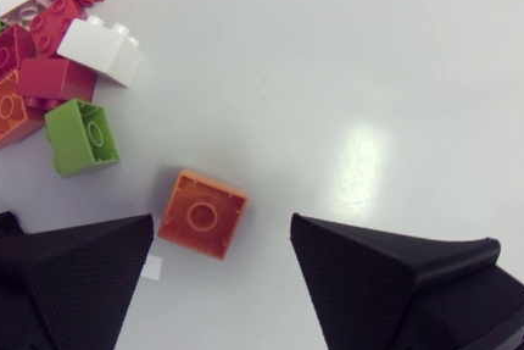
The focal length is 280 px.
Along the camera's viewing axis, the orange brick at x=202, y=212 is 12 cm out.
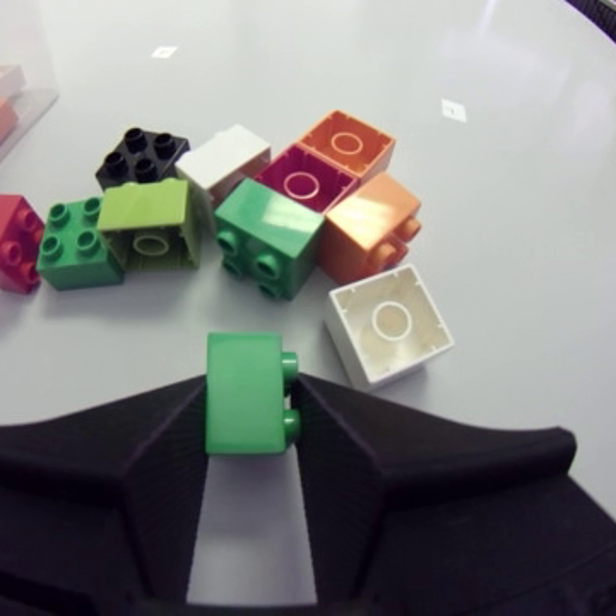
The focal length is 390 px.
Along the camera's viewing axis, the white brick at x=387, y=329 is 12 cm out.
